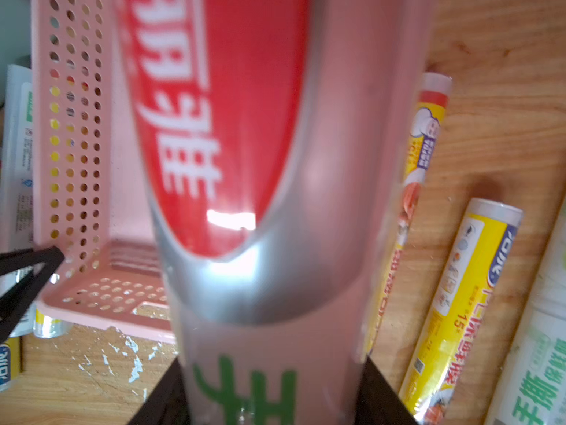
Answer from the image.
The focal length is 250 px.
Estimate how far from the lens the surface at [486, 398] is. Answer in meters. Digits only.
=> 0.27
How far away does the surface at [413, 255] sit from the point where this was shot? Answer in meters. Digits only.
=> 0.27
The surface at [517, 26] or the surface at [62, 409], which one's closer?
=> surface at [517, 26]
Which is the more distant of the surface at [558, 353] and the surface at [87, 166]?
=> surface at [87, 166]
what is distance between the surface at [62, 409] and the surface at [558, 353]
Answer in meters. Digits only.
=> 0.60
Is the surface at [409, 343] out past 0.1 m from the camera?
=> Yes
